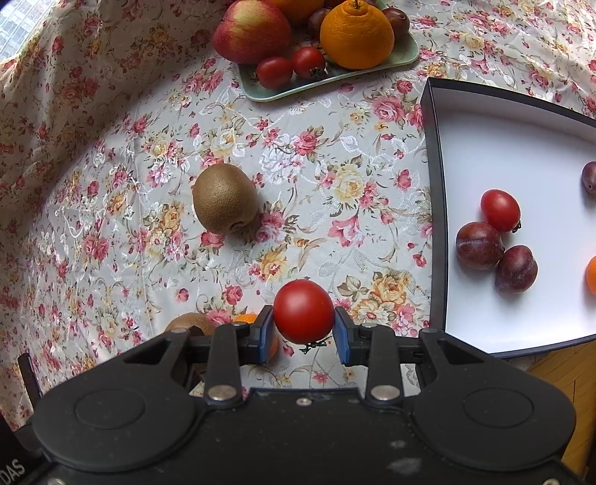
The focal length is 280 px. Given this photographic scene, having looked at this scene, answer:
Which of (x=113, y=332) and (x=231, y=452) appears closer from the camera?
(x=231, y=452)

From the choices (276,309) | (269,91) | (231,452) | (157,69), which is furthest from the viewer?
(157,69)

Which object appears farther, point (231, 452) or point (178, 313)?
point (178, 313)

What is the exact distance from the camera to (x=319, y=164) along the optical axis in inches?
8.84

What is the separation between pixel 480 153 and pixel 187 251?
0.902ft

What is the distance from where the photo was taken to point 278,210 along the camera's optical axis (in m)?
0.227

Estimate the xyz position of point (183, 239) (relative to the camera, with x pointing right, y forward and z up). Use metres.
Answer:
(-0.114, 0.240, 0.005)

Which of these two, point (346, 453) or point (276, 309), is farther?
point (276, 309)

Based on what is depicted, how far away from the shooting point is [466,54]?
20.8 cm

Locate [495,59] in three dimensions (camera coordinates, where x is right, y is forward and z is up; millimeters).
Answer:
(204, 197, 200)

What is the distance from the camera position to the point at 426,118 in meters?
0.194

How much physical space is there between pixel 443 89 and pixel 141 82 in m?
0.347

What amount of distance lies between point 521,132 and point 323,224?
0.703 ft

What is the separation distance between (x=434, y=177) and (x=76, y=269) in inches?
15.99

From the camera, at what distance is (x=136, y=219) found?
9.98 inches

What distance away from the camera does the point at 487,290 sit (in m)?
0.189

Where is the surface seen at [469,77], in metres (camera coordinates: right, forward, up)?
(0.164, 0.205, 0.167)

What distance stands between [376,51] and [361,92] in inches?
1.71

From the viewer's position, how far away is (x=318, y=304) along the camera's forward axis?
123 millimetres

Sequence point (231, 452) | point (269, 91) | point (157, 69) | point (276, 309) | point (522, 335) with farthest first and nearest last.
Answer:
1. point (157, 69)
2. point (269, 91)
3. point (522, 335)
4. point (276, 309)
5. point (231, 452)

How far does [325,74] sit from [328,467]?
0.888ft

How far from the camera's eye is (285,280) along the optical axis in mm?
220

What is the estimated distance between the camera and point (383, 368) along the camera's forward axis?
0.066 metres
